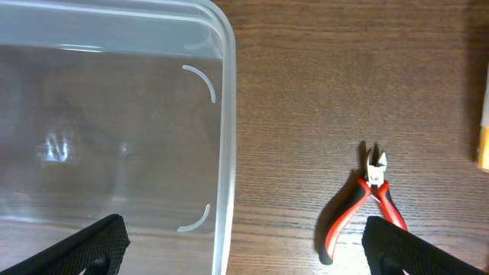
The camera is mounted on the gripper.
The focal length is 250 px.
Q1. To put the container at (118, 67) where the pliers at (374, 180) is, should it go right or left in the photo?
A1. Right

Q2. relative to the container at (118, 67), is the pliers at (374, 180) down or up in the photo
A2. Down

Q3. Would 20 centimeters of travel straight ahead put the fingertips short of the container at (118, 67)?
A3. Nope

